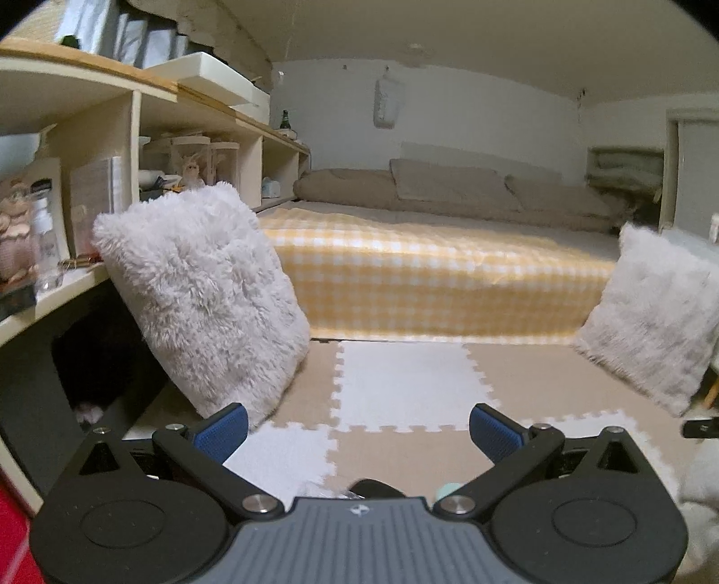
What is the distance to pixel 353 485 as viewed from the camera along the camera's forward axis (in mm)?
368

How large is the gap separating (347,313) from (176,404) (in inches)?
15.99

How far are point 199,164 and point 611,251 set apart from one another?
1.747 meters

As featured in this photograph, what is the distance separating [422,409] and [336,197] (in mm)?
1380

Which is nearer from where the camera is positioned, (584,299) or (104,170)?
(104,170)

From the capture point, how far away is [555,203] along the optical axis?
5.567ft

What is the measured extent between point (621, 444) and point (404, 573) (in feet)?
0.249

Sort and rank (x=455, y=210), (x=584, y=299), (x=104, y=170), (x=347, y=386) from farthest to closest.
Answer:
(x=455, y=210)
(x=584, y=299)
(x=347, y=386)
(x=104, y=170)

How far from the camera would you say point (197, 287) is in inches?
15.69

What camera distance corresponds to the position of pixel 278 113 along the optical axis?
68.88 inches

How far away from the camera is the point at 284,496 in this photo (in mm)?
371

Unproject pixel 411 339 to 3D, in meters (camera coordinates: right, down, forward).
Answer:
(0.124, 0.028, 0.769)

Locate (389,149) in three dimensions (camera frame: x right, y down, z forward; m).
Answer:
(0.195, -1.104, 1.862)

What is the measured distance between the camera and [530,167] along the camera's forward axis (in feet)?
6.142

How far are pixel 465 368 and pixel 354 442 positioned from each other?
311 mm

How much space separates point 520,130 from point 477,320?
6.031 feet

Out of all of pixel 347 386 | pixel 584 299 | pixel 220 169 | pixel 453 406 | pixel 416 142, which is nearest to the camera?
pixel 453 406

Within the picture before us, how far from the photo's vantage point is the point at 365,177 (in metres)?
1.721

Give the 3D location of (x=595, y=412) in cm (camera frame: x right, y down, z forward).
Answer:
(45.8, 16.3, 51.4)

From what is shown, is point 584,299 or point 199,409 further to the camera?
point 584,299

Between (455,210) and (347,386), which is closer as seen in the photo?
(347,386)

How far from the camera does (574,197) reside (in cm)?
174.3

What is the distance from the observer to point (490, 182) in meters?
1.802
